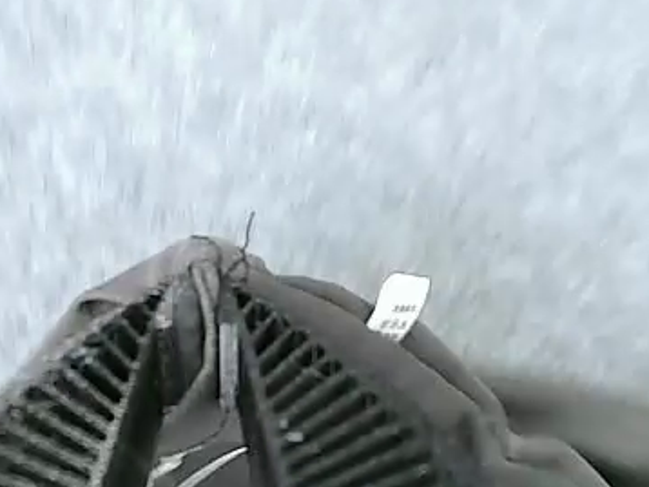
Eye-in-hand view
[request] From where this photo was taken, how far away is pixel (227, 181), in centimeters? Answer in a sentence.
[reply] The camera is separated from pixel (227, 181) by 33.8 cm.
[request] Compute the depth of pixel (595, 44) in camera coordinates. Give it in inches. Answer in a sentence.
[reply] The distance between the lens and pixel (595, 44) is 16.0 in.
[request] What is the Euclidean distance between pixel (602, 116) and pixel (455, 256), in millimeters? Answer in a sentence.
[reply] A string stretched from pixel (602, 116) to pixel (455, 256) would measure 106 mm.
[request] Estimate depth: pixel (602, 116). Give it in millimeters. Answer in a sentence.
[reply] From where the picture was taken, pixel (602, 116) is about 401 mm away.
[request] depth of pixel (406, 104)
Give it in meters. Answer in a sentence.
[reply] Relative to the camera, pixel (406, 104) sits at a depth of 0.370 m.
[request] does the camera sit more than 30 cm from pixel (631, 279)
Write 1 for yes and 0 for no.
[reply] 1
